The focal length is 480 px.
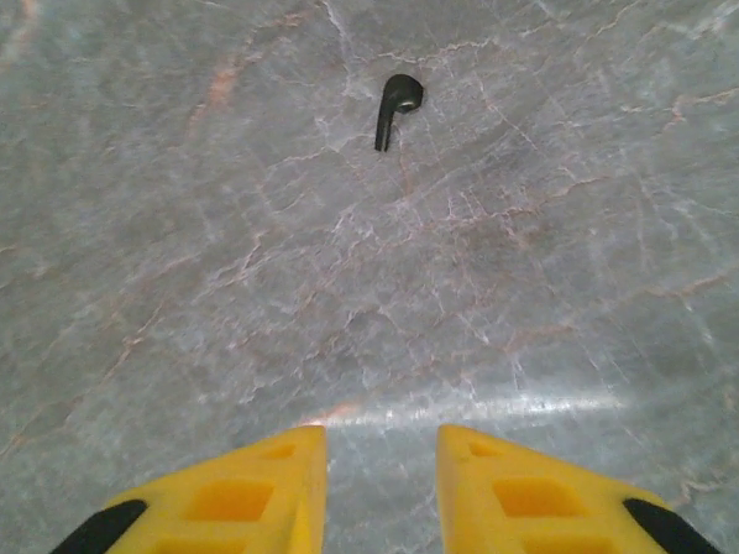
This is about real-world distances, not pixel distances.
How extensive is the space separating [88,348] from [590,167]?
11.13 inches

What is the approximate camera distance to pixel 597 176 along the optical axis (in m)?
0.190

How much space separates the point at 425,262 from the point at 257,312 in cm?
9.1

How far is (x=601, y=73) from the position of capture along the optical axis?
0.180 meters

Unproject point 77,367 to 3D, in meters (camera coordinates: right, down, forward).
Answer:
(-0.174, 0.054, 0.291)

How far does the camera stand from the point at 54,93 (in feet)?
0.816

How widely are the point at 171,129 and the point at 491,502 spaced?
230 millimetres

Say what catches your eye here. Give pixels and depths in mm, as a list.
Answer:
- worktop [536,283]: 206 mm
- black earbud [397,108]: 199 mm

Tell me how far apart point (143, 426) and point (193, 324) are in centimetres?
7.8

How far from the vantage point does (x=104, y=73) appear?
238mm

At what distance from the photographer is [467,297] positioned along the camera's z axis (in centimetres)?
21.6

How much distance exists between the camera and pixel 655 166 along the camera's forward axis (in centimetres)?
18.3

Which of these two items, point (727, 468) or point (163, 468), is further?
point (163, 468)

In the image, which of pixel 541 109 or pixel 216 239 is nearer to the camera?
pixel 541 109

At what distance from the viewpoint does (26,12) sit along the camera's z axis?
0.793 feet

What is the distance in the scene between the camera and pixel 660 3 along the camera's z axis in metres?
0.170

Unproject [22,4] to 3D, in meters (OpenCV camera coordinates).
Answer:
(-0.174, -0.137, 0.241)

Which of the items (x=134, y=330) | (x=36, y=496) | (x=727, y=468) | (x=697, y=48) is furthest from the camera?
(x=36, y=496)
